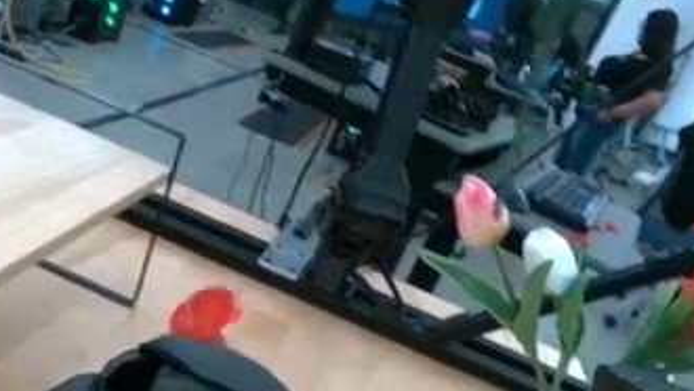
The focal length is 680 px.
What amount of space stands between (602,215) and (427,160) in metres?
0.380

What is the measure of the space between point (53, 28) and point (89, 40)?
298 millimetres

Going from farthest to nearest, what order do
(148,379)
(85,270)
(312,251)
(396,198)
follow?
1. (312,251)
2. (396,198)
3. (85,270)
4. (148,379)

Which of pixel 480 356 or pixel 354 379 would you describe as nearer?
pixel 354 379

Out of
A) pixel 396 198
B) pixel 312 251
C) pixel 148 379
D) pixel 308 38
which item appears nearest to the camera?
pixel 148 379

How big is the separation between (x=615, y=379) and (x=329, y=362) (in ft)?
1.970

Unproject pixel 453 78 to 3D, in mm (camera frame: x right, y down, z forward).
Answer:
(214, -236, 1469)

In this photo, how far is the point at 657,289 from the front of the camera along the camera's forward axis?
71.7 centimetres

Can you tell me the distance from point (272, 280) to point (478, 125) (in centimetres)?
77.9

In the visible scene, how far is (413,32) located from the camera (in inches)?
28.49

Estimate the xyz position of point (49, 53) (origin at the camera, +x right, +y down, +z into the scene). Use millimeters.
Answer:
(-1831, -870, 4136)

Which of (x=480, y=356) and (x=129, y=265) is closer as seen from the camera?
(x=129, y=265)

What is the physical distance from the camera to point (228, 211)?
3.043 ft

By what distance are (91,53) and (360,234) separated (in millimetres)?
4227

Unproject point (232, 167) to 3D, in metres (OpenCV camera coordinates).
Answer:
(-0.595, -0.141, 3.505)

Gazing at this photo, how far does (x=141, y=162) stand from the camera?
58.5 centimetres

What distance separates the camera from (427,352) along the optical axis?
0.780 metres

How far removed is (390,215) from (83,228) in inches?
14.76

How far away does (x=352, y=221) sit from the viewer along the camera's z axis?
753mm

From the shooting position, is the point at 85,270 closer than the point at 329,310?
Yes

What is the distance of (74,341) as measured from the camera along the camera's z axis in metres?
0.554

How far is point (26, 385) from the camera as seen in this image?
48.3 cm

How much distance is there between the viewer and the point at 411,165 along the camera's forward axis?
131.2 centimetres
